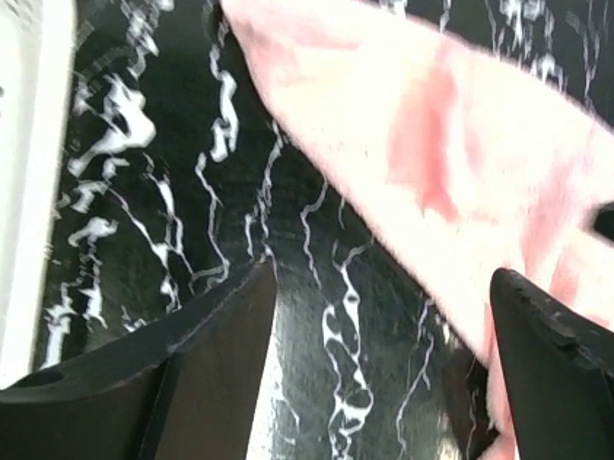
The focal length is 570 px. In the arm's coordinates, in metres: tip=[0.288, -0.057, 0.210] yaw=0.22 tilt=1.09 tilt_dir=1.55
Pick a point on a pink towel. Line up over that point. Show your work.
Pink towel: at (477, 173)
Where the gripper would land: (241, 292)
Error right in the image: about 0.160 m
Error up in the image: about 0.088 m
Image right, in the arm's axes = (cos(yaw), sin(yaw)) = (cos(0.22), sin(0.22)) = (0.976, 0.218)
Image up, in the arm's axes = (-sin(yaw), cos(yaw)) = (-0.218, 0.976)
Move = error right * image right + error up * image up = 0.160 * (0.976, 0.218) + 0.088 * (-0.218, 0.976) = (0.137, 0.121) m
Target = tip + move = (0.288, -0.057) + (0.137, 0.121) = (0.425, 0.064) m
Length of the move = sqrt(0.137^2 + 0.121^2) = 0.183 m
Lined up to begin with (within 0.02 m)? 0.183 >= 0.02, so no
